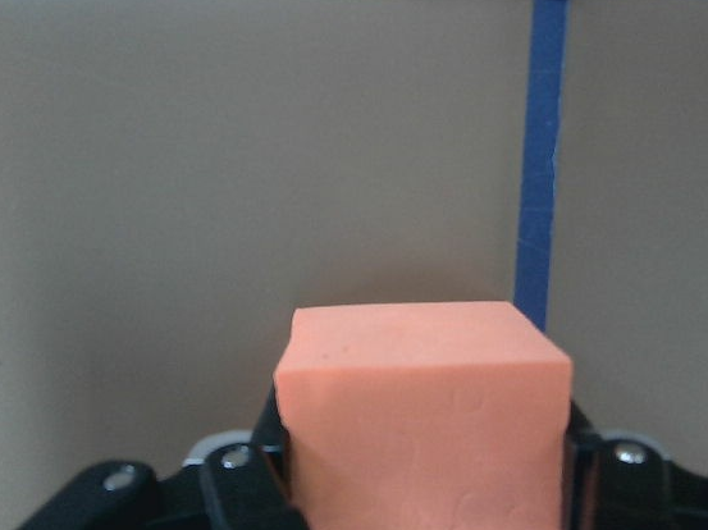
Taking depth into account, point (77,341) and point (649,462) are 15.4 centimetres apart.
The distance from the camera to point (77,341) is 17.9 centimetres.
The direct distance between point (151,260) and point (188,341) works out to 2.6 centimetres.
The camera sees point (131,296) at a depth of 17.7 centimetres.
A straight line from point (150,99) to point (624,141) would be 13.4 centimetres long.
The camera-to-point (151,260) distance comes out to 17.5 centimetres.
